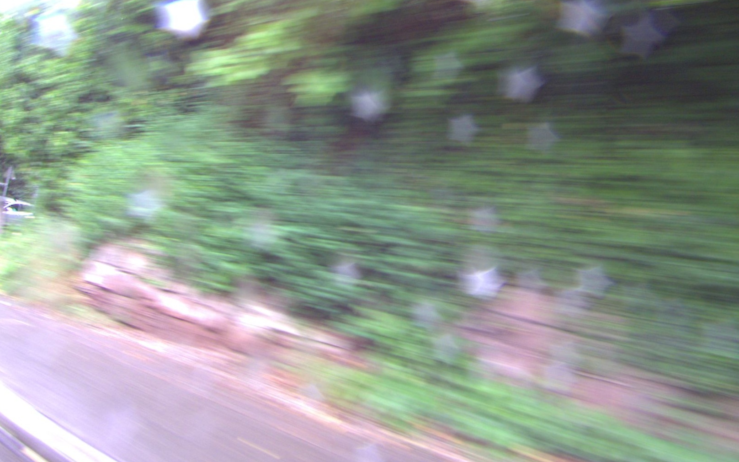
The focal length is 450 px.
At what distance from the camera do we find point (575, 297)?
343 centimetres

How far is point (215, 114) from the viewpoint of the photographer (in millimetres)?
5963

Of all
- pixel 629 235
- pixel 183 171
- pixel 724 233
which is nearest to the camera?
pixel 724 233

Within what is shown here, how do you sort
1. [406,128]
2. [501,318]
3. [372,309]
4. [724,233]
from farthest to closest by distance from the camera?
[406,128] > [372,309] > [501,318] > [724,233]

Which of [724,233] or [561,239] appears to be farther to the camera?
[561,239]

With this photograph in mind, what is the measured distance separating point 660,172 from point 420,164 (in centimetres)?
187

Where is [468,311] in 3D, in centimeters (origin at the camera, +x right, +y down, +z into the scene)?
(86, 67, 390)

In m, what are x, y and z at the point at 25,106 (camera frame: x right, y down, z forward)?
(-5.31, -1.85, 6.95)

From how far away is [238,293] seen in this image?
445cm

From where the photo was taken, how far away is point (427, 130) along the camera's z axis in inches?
164

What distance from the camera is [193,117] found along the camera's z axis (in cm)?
647

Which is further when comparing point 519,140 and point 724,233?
point 519,140

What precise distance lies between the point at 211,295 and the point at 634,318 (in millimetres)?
3729

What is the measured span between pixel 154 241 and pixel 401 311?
110 inches

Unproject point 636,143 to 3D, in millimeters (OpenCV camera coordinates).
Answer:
(1917, -598, 3274)

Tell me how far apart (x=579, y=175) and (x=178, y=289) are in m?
4.03

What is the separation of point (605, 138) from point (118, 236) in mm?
5248

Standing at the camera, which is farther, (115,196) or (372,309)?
(115,196)

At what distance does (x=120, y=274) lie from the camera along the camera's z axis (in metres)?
5.27

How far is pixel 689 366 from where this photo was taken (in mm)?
2934

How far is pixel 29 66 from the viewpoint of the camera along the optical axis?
22.7 ft

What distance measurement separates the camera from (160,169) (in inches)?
200

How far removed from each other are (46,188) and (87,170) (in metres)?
1.64
